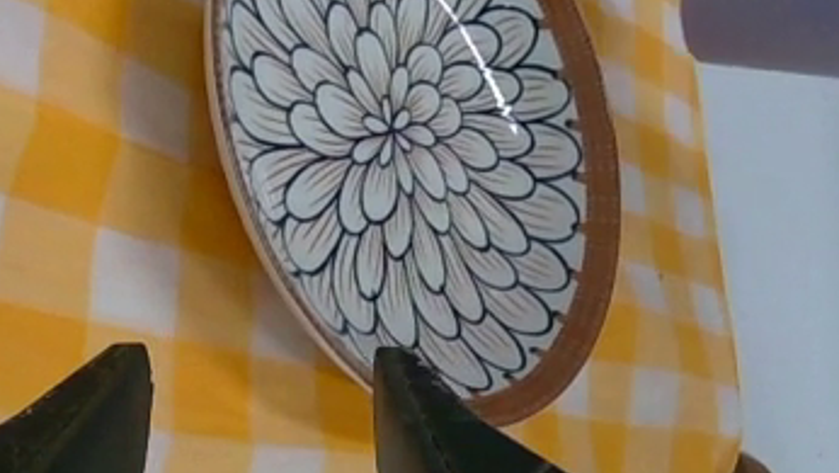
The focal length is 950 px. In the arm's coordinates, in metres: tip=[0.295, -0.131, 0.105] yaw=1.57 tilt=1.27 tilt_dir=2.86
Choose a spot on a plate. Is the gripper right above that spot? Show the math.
Plate: pixel (406, 103)
Where the gripper would land: (17, 417)
Offset right in the picture ≈ 0.135 m
Offset up in the picture ≈ 0.120 m
Picture right, in the arm's axes = (cos(yaw), sin(yaw)) = (cos(1.57), sin(1.57)) = (0.001, 1.000)
Picture up, in the arm's axes = (-sin(yaw), cos(yaw)) = (-1.000, 0.001)
Move = offset right × picture right + offset up × picture up = 0.135 × (0.001, 1.000) + 0.120 × (-1.000, 0.001) = (-0.120, 0.135) m
Goal = tip + move = (0.295, -0.131) + (-0.120, 0.135) = (0.175, 0.004) m
Length of the move = √((-0.120)² + 0.135²) = 0.181 m
Lined up (within 0.02 m)? 0.181 ≥ 0.02, so no
